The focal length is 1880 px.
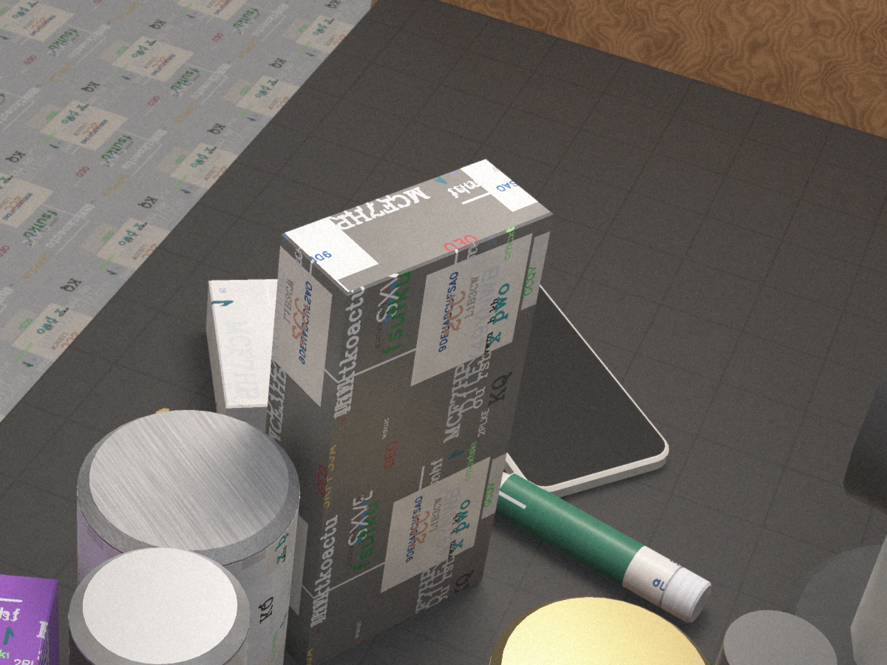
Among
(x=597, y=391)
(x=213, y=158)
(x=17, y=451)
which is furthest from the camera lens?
(x=213, y=158)

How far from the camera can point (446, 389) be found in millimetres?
659

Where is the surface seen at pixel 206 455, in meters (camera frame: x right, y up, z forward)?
(-0.080, -0.042, 0.636)

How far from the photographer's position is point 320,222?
61.8cm

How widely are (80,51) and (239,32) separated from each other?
0.195 m

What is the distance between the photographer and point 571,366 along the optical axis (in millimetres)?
852

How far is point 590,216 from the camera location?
3.135ft

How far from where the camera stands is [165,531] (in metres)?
0.608

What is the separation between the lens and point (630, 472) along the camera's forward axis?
809mm

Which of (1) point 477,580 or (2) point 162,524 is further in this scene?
(1) point 477,580

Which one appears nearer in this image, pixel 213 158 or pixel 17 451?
pixel 17 451

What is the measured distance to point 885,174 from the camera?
1017 millimetres

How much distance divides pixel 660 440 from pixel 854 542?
9.3 cm

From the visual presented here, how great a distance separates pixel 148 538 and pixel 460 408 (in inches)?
5.02

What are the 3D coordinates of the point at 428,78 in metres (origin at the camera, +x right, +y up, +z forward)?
(-0.008, 0.140, 1.036)

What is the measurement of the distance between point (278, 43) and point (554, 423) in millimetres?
1505

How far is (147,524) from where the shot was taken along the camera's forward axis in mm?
609
